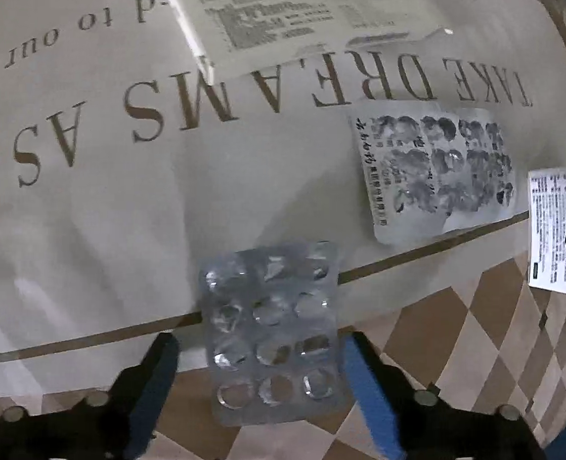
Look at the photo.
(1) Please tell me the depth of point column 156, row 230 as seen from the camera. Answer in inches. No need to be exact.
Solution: 4
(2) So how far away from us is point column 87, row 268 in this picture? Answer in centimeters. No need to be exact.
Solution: 10
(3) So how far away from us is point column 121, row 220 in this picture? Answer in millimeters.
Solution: 106
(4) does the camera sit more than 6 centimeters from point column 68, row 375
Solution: yes
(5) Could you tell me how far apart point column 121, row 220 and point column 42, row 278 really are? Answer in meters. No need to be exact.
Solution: 0.04
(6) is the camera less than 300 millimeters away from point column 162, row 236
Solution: yes
